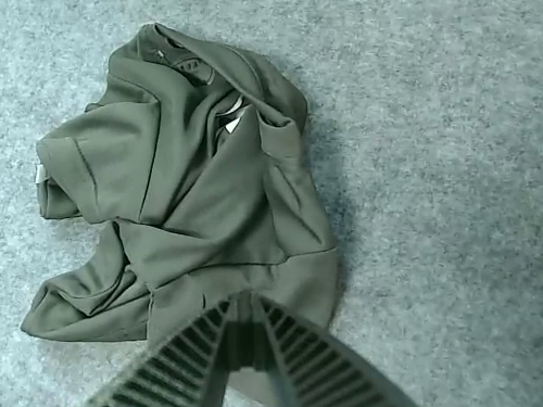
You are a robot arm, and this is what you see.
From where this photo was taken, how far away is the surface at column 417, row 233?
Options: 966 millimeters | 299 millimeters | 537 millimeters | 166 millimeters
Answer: 299 millimeters
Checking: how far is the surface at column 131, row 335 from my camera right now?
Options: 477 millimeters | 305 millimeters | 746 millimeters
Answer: 305 millimeters
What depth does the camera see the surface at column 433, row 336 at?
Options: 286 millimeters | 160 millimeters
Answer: 286 millimeters
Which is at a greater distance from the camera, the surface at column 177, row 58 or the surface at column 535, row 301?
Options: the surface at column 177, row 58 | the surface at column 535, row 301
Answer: the surface at column 177, row 58
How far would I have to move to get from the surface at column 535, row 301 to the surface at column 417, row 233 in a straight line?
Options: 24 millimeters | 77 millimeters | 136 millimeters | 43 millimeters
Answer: 77 millimeters
